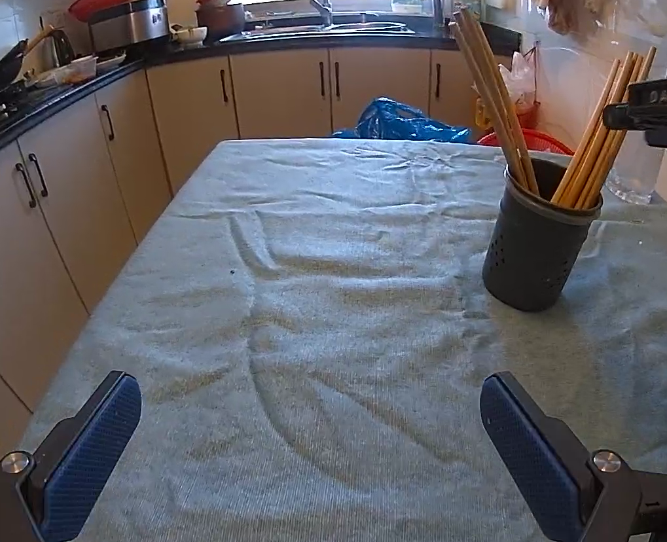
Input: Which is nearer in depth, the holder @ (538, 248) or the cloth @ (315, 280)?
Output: holder
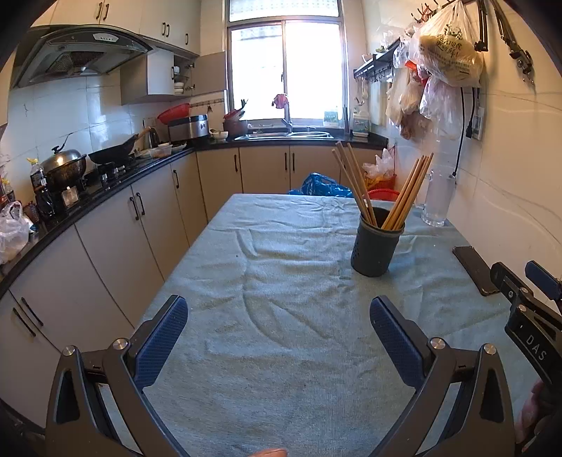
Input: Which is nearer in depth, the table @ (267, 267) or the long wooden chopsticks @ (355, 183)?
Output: long wooden chopsticks
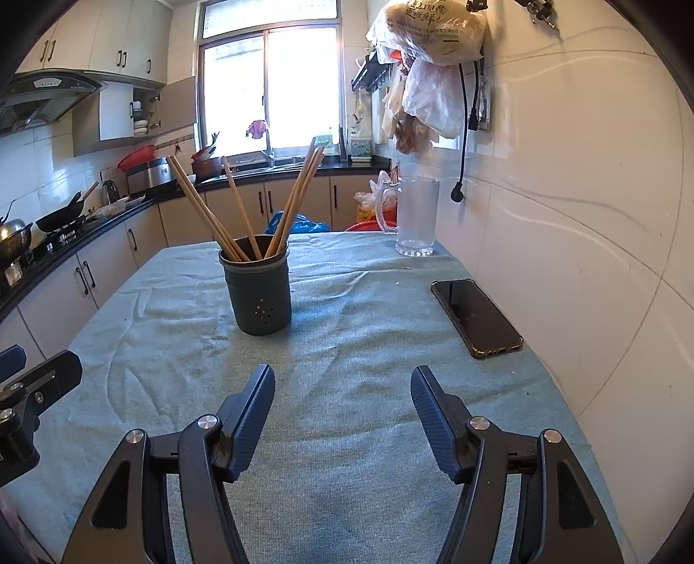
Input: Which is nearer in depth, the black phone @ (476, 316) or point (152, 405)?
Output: point (152, 405)
